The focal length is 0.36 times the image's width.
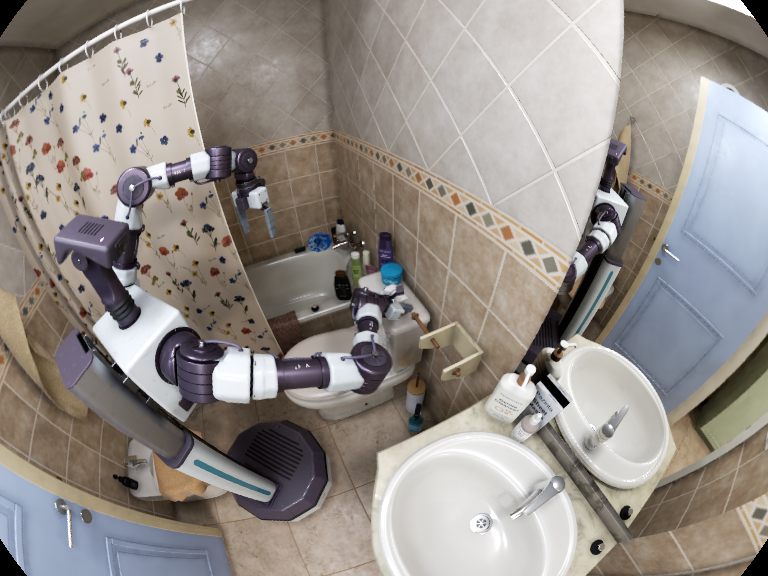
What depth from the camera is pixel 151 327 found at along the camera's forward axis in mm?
398

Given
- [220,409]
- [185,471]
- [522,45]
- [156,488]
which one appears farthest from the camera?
[220,409]

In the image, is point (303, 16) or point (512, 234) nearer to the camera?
point (512, 234)

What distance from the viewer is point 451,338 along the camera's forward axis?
95.1 cm

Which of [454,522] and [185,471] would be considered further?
[454,522]

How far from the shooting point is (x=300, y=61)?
117.4cm

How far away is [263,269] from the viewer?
185.6cm

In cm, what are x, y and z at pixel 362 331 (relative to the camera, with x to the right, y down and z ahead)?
(-5.3, 10.8, 68.0)

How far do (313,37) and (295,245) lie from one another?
143.9 cm

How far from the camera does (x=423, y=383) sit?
135.4cm

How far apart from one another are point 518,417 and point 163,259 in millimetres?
1363

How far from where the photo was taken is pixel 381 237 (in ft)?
3.807

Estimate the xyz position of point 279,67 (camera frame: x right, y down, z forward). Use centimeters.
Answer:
(-59.8, -126.2, 114.9)

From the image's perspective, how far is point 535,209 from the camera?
1.587ft

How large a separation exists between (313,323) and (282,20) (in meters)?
1.815

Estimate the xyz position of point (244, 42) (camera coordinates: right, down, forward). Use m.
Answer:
(-0.772, -1.359, 0.958)

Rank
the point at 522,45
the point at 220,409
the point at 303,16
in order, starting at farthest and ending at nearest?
the point at 220,409, the point at 303,16, the point at 522,45

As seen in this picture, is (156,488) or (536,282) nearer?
(536,282)

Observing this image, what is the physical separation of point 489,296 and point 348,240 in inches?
45.30

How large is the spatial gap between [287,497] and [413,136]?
149.9 cm

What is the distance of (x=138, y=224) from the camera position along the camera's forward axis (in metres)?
0.477

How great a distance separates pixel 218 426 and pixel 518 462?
5.447ft

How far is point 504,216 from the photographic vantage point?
1.879 feet
